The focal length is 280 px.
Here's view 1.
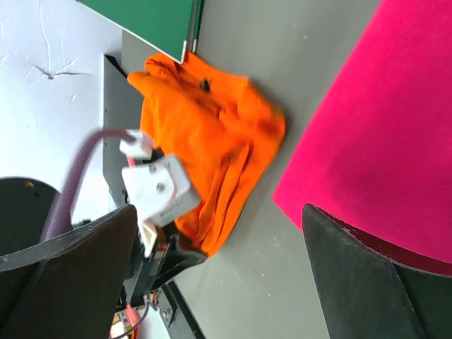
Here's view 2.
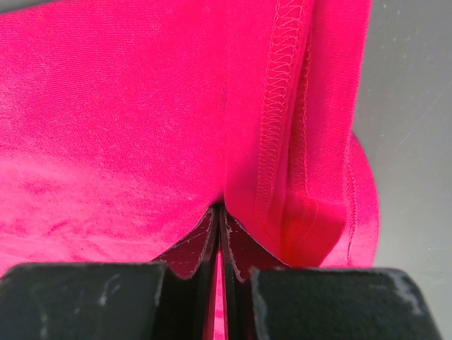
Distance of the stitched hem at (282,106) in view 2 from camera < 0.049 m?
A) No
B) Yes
A
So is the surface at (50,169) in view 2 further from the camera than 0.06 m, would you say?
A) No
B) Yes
B
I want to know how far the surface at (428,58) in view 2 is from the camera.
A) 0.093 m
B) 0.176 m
A
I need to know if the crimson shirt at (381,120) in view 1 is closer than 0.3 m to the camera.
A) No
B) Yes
B
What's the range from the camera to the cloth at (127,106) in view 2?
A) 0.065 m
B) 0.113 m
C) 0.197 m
B
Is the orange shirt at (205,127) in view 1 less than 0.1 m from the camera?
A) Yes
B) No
B
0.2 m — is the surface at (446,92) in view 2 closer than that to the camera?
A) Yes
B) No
A
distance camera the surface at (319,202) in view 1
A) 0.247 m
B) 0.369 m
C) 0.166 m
C
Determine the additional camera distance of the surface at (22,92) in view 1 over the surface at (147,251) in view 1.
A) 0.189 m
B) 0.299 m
B
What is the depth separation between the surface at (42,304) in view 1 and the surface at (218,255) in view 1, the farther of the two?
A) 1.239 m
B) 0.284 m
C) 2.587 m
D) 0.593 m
B
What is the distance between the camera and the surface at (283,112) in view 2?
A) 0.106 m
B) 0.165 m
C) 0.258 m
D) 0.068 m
A
